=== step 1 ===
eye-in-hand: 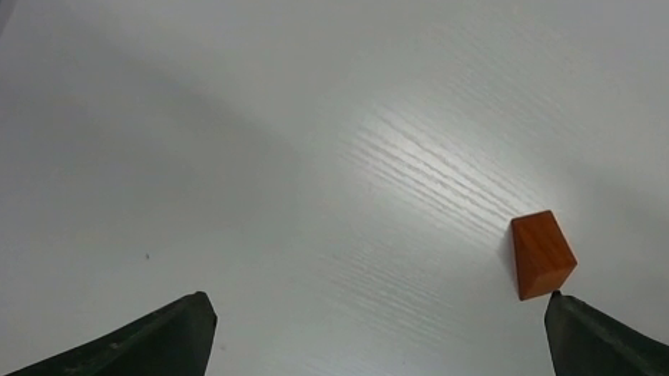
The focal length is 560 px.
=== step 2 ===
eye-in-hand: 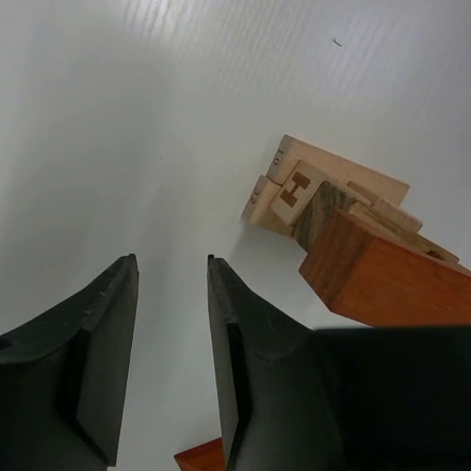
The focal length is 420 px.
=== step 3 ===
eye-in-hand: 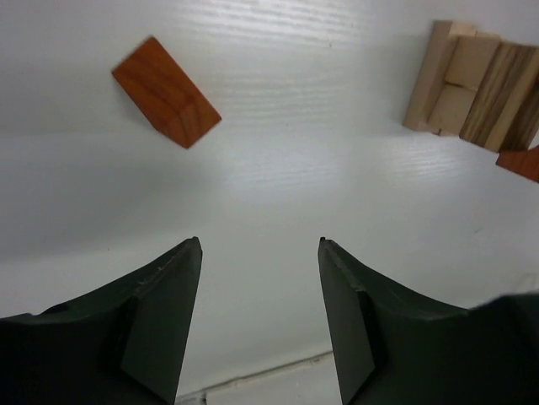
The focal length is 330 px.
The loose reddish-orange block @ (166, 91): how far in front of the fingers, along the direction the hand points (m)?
0.068
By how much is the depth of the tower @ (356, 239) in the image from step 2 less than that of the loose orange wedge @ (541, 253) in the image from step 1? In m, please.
0.215
